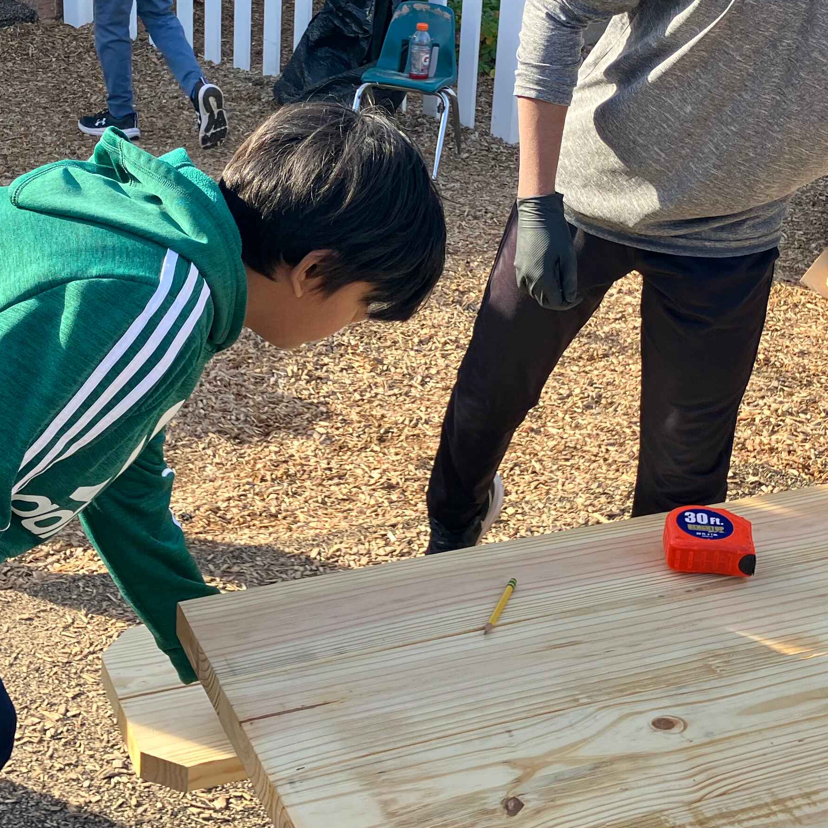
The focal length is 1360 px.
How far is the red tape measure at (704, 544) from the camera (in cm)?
193.4
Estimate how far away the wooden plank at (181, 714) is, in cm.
182.4
